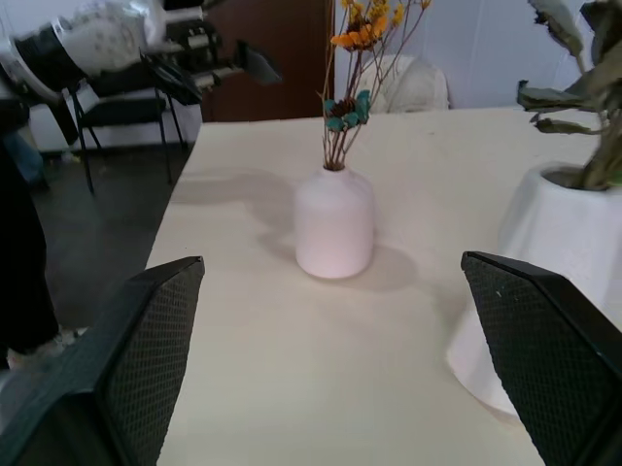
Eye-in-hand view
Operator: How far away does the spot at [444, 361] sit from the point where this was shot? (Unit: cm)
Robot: Approximately 27.5 cm
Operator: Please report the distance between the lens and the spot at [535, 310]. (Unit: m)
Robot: Approximately 0.073 m
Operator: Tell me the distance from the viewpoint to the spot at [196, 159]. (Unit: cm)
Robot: Approximately 59.3 cm
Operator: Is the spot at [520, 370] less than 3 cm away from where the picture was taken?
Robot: No
